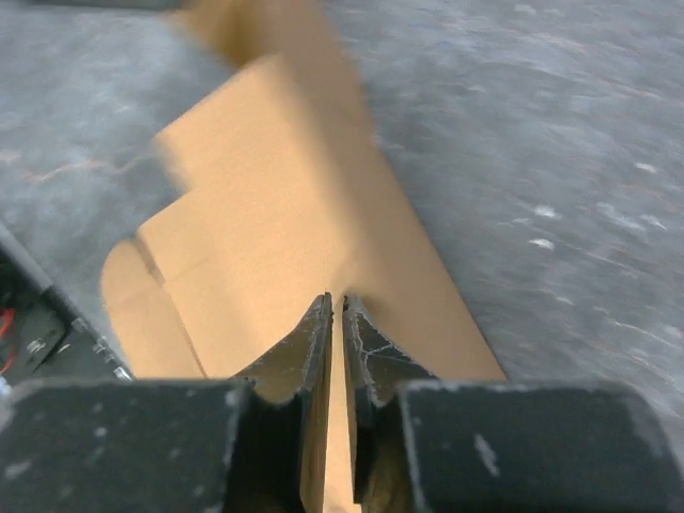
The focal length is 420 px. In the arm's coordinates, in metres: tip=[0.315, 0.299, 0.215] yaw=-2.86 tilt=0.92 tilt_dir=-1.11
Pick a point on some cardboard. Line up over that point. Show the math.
Cardboard: pixel (295, 211)
Going straight down, the gripper lands at: (394, 281)
Gap right in the picture ~ -0.020 m
Gap up in the picture ~ 0.036 m
Picture right, in the arm's axes = (cos(yaw), sin(yaw)) = (cos(-2.86), sin(-2.86)) = (-0.961, -0.278)
Picture up, in the arm's axes = (-sin(yaw), cos(yaw)) = (0.278, -0.961)
Move = gap right * picture right + gap up * picture up = -0.020 * (-0.961, -0.278) + 0.036 * (0.278, -0.961) = (0.029, -0.029) m
Goal = tip + move = (0.315, 0.299) + (0.029, -0.029) = (0.344, 0.270) m
Length of the move = sqrt(0.029**2 + (-0.029)**2) = 0.041 m
Lined up to begin with (within 0.02 m)? 0.041 >= 0.02, so no
